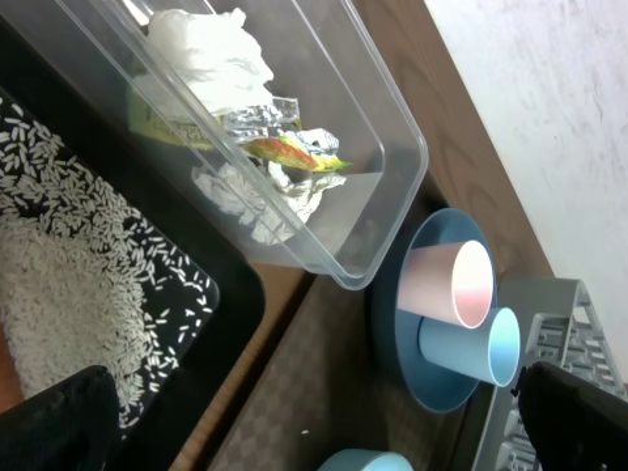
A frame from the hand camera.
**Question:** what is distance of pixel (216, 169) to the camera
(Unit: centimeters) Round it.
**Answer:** ~23 centimetres

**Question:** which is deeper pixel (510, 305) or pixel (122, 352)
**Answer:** pixel (510, 305)

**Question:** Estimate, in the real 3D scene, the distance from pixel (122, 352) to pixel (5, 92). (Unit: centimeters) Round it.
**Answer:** ~15 centimetres

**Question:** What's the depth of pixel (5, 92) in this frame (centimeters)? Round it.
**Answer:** ~21 centimetres

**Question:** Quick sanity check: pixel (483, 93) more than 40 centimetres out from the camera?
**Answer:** yes

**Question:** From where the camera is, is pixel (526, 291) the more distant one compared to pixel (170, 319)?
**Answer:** yes

